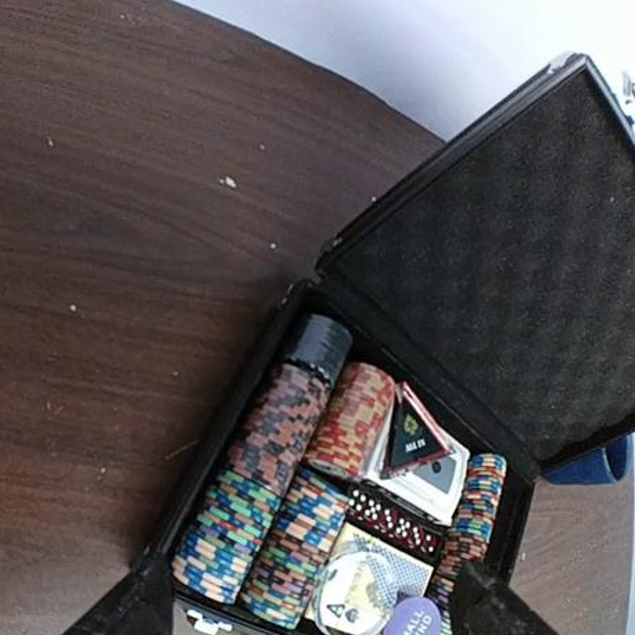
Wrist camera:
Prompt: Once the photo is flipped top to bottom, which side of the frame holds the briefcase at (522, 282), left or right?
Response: Right.

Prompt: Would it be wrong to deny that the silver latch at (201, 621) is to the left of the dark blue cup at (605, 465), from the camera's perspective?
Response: Yes.

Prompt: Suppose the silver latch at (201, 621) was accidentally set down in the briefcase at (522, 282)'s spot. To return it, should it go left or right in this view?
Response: Left.

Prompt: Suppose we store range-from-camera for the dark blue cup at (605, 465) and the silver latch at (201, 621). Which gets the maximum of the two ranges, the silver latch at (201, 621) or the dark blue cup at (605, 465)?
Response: The dark blue cup.

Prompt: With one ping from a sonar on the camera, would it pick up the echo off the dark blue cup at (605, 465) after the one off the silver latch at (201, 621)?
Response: Yes.

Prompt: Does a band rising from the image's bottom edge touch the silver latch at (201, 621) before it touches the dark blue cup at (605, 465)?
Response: Yes.

